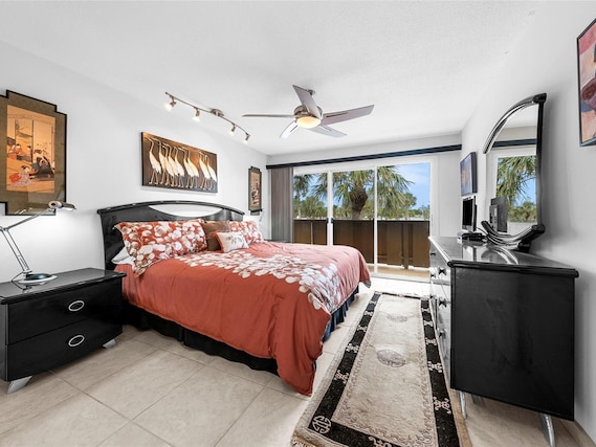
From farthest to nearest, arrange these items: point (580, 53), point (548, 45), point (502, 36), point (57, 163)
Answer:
1. point (57, 163)
2. point (502, 36)
3. point (548, 45)
4. point (580, 53)

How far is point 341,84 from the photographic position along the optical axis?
248 cm

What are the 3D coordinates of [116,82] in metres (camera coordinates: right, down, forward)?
(-1.82, -1.42, 2.51)

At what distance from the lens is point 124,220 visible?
2703mm

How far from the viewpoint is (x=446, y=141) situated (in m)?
4.00

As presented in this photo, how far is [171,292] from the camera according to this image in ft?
6.90

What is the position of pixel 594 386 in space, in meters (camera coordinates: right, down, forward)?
(1.35, 0.74, 1.13)

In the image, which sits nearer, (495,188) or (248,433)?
(248,433)

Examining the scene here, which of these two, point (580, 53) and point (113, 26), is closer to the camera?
point (580, 53)

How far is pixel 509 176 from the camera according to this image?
1842 mm

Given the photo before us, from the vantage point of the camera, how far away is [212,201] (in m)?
3.92

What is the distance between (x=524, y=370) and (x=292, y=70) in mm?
2601

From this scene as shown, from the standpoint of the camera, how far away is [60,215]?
88.4 inches

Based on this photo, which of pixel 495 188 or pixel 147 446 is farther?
pixel 495 188

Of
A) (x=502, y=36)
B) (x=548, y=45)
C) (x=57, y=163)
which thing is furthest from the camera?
(x=57, y=163)

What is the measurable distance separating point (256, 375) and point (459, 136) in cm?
433

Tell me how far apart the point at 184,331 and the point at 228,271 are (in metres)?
0.72

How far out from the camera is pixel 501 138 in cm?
202

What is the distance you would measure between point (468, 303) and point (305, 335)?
3.08ft

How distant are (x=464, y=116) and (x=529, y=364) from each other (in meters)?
3.15

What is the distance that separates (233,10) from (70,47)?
1.43m

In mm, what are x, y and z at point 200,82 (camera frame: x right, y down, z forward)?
(-954, -1385, 2444)

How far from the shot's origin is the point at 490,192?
2275 mm
